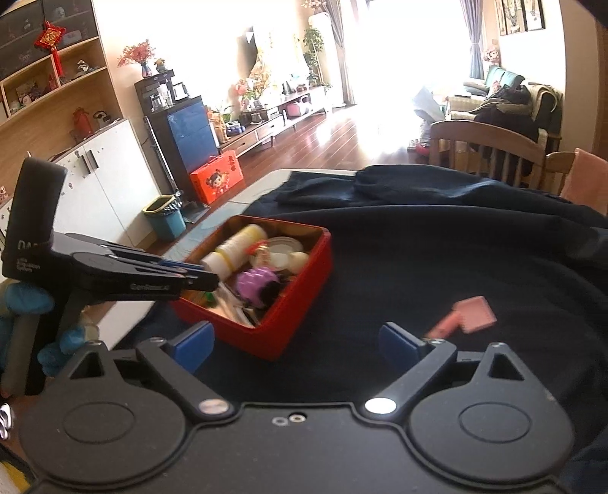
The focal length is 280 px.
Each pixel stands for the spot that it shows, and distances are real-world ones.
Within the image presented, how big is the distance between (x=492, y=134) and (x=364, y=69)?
406.6 centimetres

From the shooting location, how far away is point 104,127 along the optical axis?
1489 millimetres

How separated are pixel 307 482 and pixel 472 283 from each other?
0.38m

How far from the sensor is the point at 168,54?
1895 millimetres

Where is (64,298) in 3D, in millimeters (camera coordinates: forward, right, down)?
(140, -157, 26)

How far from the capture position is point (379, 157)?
2594mm

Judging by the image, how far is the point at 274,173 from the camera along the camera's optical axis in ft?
2.37

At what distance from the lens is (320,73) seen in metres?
3.77

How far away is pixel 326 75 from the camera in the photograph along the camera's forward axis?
385.4cm

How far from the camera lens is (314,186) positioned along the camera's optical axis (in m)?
0.58

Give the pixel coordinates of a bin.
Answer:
(165, 217)

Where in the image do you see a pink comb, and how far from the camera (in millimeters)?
(466, 315), 298 millimeters

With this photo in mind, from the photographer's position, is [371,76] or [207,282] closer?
[207,282]

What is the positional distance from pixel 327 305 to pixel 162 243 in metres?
1.99

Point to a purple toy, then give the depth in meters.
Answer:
(254, 283), 0.349 meters

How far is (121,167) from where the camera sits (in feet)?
5.46

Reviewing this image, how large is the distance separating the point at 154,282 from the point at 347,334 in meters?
0.23

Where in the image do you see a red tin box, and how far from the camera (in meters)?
(300,308), 0.342 meters

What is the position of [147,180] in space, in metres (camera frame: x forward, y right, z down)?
(1.907, -1.173, -0.617)

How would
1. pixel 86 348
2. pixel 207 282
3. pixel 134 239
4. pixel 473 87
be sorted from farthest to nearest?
pixel 473 87 → pixel 134 239 → pixel 207 282 → pixel 86 348

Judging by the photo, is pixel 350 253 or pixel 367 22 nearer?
pixel 350 253
